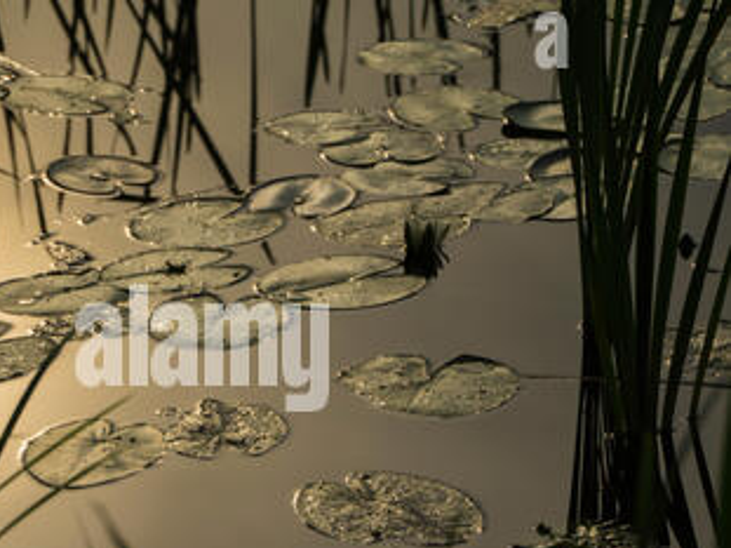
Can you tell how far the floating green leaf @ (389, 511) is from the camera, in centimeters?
211.7

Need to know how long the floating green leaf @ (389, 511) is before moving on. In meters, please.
0.190

